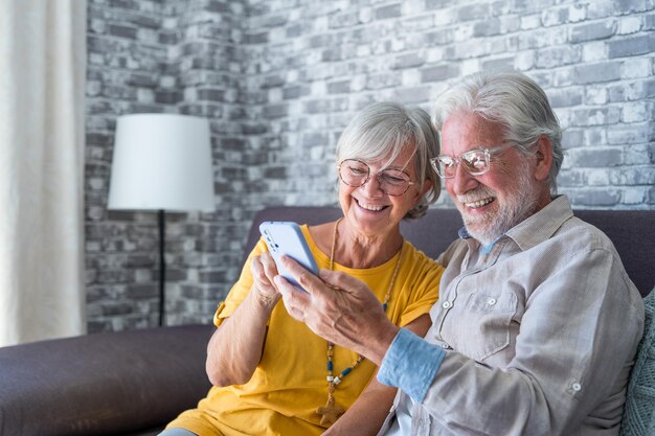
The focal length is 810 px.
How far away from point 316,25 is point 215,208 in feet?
2.78

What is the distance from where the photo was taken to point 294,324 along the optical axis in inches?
76.3

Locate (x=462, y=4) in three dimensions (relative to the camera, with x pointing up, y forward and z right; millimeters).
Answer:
(716, 2734, 455)

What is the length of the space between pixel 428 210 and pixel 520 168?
683 millimetres

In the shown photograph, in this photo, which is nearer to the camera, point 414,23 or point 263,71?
point 414,23

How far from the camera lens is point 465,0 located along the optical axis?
2.73m

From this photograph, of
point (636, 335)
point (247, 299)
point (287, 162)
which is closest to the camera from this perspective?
point (636, 335)

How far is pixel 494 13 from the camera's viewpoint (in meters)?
2.63

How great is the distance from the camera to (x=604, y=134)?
2.36 metres

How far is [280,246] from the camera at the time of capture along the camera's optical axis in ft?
5.29

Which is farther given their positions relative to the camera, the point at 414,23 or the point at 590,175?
the point at 414,23

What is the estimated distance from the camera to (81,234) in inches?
127

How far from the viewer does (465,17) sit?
2.72 meters

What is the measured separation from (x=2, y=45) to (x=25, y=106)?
0.77 feet

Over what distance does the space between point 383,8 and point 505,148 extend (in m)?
1.51

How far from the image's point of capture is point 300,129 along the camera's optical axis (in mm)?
3352

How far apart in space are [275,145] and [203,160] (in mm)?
435

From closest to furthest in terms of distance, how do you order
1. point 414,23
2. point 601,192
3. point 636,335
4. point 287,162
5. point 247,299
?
1. point 636,335
2. point 247,299
3. point 601,192
4. point 414,23
5. point 287,162

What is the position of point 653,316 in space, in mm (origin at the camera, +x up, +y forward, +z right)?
(-178, 1477, 591)

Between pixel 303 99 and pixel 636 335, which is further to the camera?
pixel 303 99

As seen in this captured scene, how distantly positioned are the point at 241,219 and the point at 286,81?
0.64 meters

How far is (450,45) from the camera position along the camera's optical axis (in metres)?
2.78

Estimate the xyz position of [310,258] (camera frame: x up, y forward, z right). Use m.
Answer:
(-0.08, 1.54, -0.03)
